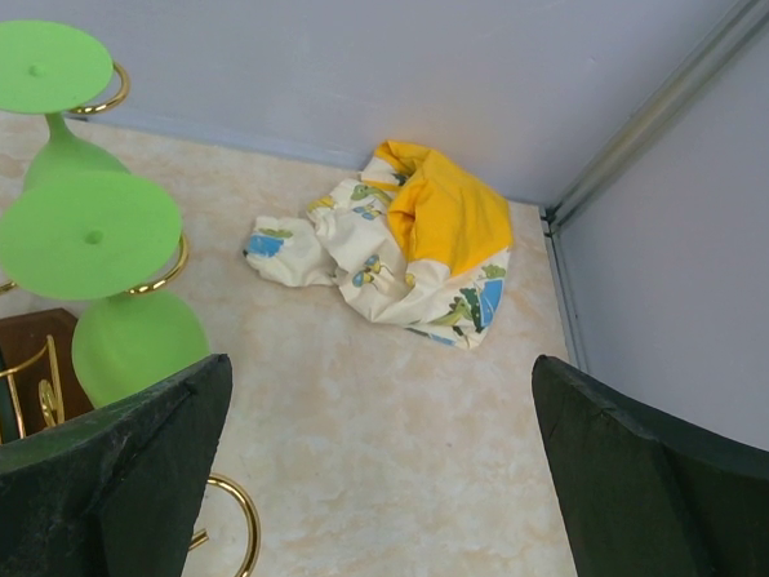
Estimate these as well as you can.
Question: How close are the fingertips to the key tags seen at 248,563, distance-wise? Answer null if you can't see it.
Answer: null

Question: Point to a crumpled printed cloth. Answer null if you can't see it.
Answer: 408,238

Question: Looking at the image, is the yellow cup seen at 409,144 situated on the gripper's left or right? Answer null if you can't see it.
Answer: null

